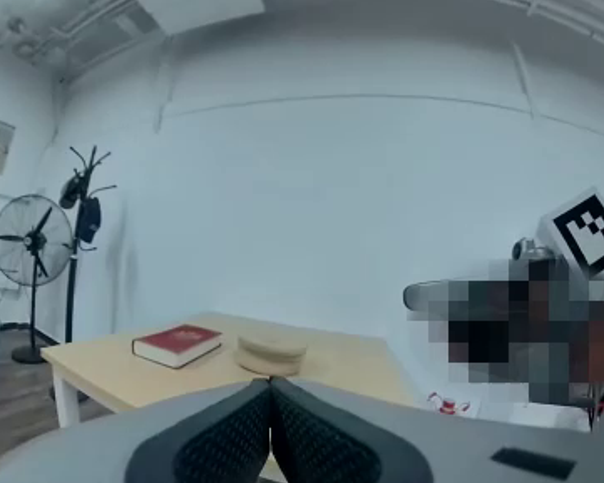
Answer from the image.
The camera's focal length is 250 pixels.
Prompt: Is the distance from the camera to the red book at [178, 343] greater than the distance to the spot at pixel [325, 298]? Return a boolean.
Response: false

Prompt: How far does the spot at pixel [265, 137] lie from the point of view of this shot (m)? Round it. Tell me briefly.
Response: About 1.5 metres.

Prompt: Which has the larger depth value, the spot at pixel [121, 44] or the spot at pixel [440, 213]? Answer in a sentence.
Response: It would be the spot at pixel [121, 44].

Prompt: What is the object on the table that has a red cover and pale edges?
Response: A hardcover book

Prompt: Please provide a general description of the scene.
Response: The photo shows an indoor room with plain, pale walls, viewed from above a gripper whose dark fingers appear at the bottom edge. A light wooden table holds a red book and a beige object beside it. A standing fan and a dark coat rack are on the left, while part of the right side is obscured by pixelation near a black-and-white marker.

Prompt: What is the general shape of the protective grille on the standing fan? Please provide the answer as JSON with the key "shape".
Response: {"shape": "circular"}

